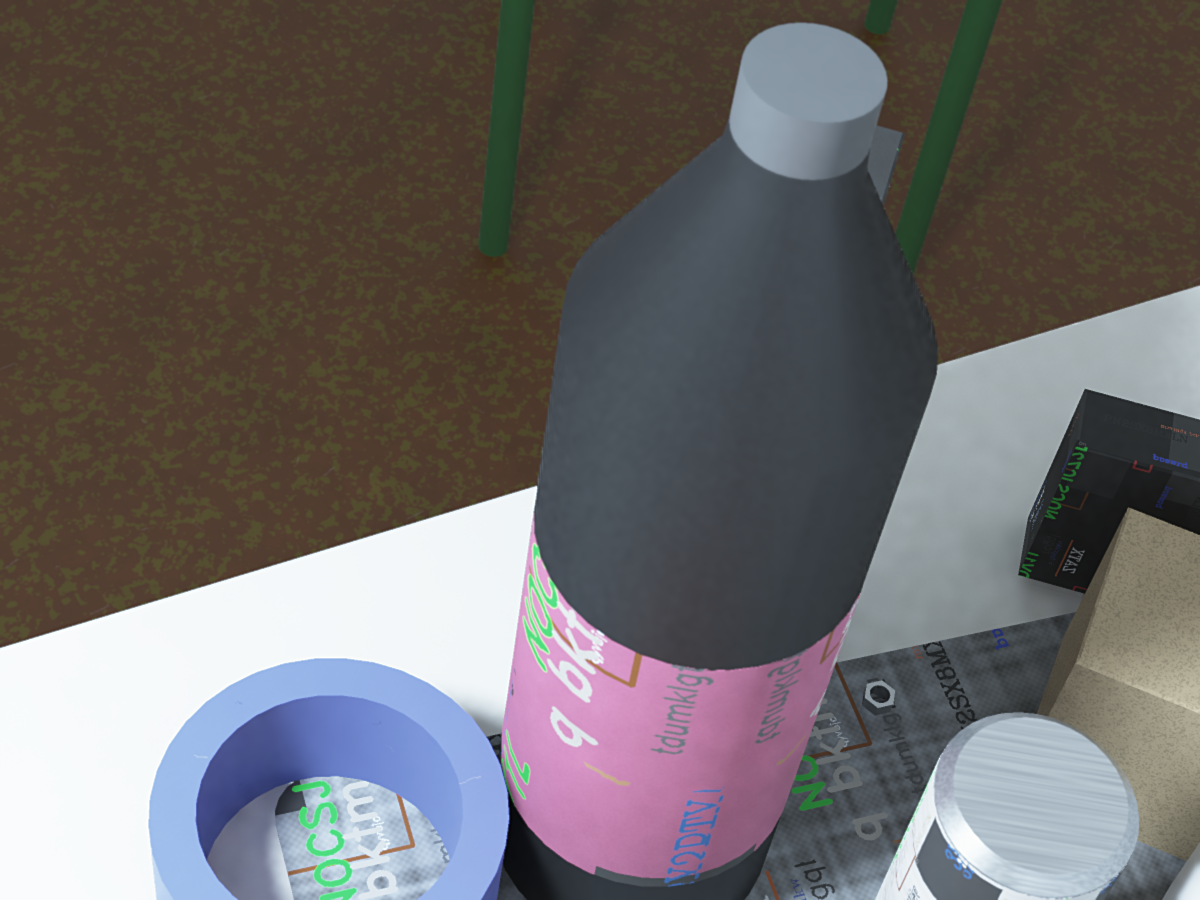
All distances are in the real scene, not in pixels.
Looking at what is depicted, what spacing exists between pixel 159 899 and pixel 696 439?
246 millimetres

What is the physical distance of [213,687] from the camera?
0.693 metres

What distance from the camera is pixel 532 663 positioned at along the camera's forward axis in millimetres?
578

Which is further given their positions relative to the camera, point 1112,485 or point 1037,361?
point 1037,361

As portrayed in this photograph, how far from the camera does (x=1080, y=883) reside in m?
0.532

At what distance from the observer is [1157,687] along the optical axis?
0.640m

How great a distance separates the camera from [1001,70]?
2251 mm

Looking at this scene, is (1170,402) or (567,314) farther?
(1170,402)

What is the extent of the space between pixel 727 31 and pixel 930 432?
4.955ft

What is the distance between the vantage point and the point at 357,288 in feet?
6.434

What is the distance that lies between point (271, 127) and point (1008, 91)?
75.8 cm

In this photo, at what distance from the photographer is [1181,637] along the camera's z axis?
652 millimetres

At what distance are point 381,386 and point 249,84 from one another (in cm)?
40.5

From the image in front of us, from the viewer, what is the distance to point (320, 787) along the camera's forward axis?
0.674 metres

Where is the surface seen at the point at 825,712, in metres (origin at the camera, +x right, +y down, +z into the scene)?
(0.075, 0.087, 0.712)

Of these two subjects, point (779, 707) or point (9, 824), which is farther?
point (9, 824)

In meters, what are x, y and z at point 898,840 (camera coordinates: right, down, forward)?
(0.095, 0.124, 0.685)
